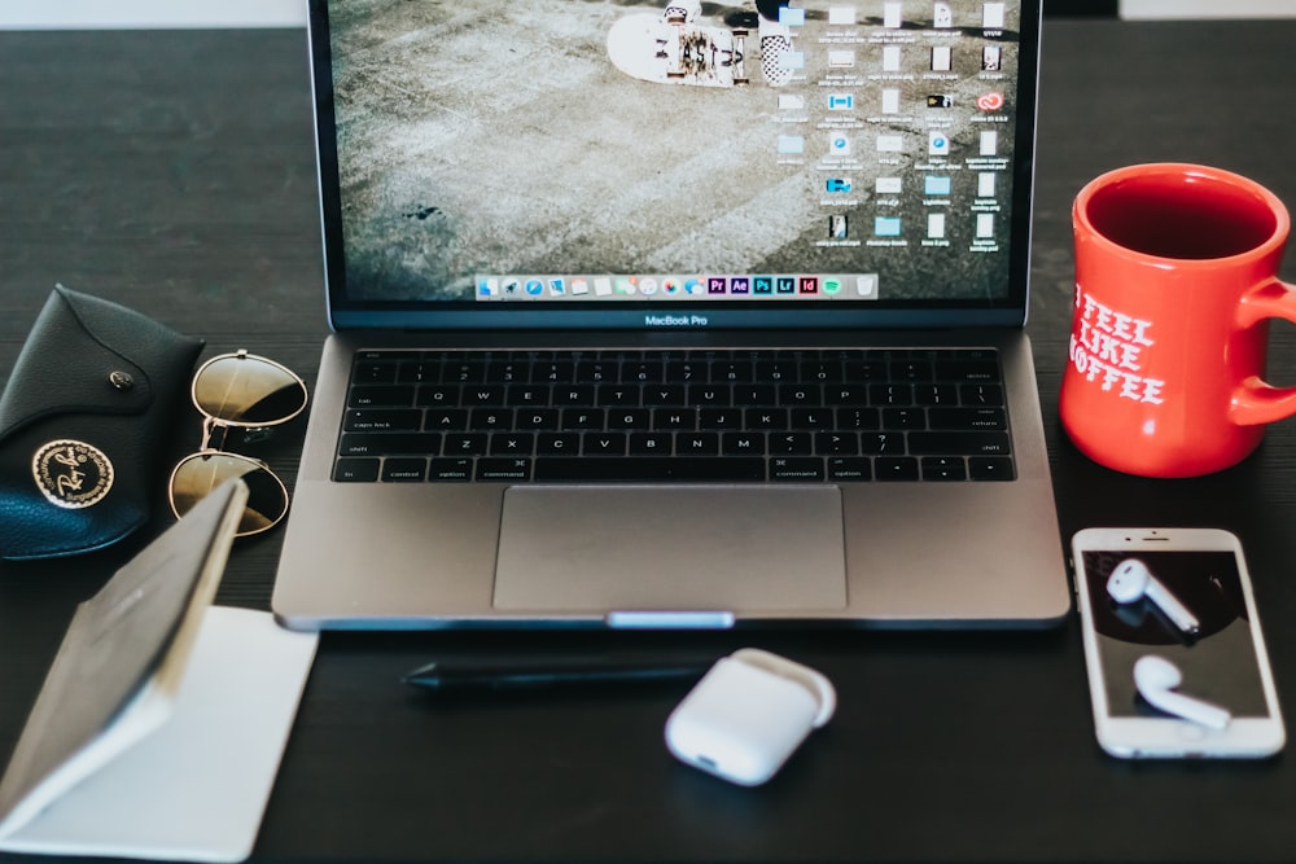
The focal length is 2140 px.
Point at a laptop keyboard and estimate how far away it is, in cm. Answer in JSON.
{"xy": [675, 416], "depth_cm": 88.8}
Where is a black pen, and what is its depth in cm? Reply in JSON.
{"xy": [546, 672], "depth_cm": 79.4}
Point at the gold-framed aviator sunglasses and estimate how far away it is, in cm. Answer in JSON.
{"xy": [246, 413], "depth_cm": 91.5}
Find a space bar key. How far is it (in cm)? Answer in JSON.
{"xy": [648, 469], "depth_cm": 86.7}
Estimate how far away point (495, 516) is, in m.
0.852
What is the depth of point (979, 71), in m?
0.886
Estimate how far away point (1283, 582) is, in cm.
82.6
